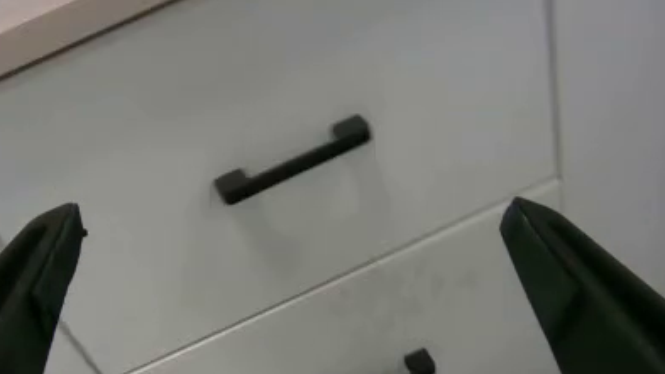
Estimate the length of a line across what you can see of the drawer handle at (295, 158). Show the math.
True size ≈ 9.3 cm
Opposite edges: (218, 194), (367, 126)
Size in pixels = sqrt((367 - 218)^2 + (194 - 126)^2) = 164 px
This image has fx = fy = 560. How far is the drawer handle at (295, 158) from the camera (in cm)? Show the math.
Depth = focal length * true size / size in pixels = 560 * 9.3 / 164 = 31.8 cm
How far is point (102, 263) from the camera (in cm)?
33.1
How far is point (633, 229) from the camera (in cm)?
42.5
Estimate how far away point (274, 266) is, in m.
0.360
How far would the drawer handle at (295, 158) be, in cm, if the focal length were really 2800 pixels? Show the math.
Depth = focal length * true size / size in pixels = 2800 * 9.3 / 164 = 158.8 cm
